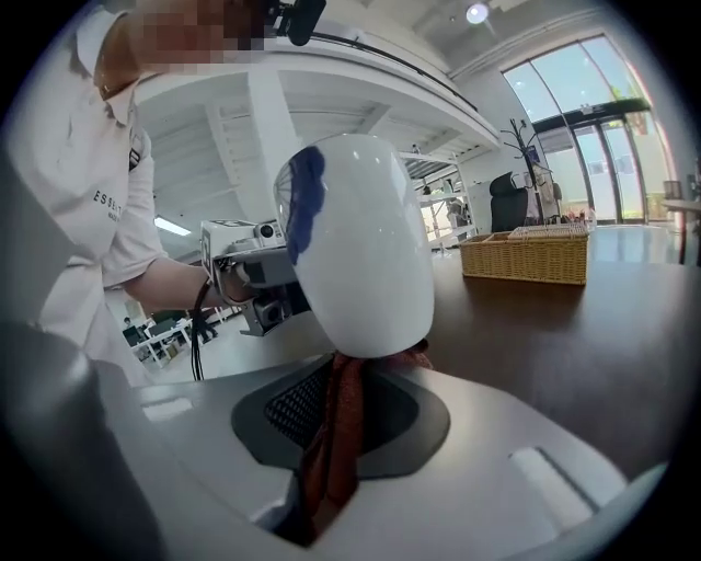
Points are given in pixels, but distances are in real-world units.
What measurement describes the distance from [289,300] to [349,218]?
0.155m

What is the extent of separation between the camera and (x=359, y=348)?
91 mm

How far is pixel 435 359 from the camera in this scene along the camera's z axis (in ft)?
0.638

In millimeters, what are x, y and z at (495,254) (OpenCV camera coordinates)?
(339, -43, 311)

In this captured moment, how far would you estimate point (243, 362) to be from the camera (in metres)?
0.315

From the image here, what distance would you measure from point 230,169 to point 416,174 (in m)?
2.595

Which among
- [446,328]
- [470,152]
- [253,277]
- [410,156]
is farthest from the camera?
[470,152]

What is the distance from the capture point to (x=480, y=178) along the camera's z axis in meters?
3.485

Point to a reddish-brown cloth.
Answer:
(335,438)

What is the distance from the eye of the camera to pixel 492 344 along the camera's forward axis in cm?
17.4

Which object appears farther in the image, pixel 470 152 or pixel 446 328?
pixel 470 152

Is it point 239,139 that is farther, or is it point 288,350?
point 239,139

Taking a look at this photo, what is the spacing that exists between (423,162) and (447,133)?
2.298 metres

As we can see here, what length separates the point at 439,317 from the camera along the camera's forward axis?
28.3 centimetres

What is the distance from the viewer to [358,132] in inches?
83.75

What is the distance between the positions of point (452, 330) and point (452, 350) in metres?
0.046

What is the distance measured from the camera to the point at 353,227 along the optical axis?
6.7 centimetres

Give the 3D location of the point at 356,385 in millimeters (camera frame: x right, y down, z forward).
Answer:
(3, 66, 86)

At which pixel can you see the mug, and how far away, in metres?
[362,248], 0.069 metres
